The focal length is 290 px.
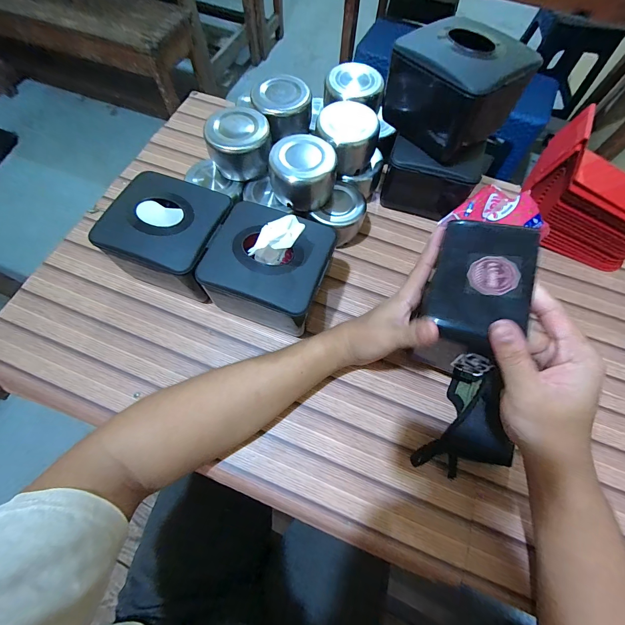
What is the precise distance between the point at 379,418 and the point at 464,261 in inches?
7.55

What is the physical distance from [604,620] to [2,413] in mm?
1586

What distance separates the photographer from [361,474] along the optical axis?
1.025ft

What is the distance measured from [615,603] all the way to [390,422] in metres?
0.20

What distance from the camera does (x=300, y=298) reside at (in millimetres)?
298

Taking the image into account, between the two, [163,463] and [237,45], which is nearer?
[163,463]

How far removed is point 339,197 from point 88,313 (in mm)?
353

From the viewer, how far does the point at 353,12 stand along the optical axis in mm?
1080

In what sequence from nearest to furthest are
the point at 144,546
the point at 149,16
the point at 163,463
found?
1. the point at 163,463
2. the point at 144,546
3. the point at 149,16

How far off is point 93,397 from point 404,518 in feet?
1.20

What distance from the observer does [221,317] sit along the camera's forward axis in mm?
376

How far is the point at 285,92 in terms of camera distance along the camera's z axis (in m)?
0.40

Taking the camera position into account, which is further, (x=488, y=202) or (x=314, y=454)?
(x=488, y=202)

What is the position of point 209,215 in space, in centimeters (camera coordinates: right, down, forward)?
(-11.7, -11.0, 33.5)

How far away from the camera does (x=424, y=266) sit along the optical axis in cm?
31.1

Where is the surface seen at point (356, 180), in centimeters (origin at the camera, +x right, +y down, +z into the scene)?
(6.3, -18.8, 42.0)

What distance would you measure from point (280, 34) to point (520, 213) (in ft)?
7.42

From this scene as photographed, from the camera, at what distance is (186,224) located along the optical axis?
0.33 m

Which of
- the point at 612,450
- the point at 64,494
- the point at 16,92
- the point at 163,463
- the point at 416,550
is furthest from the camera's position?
the point at 16,92

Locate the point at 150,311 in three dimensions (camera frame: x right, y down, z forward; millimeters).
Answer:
(-206, -1, 372)

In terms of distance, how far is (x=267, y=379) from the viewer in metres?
0.29

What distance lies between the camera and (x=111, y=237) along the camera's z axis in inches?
12.96
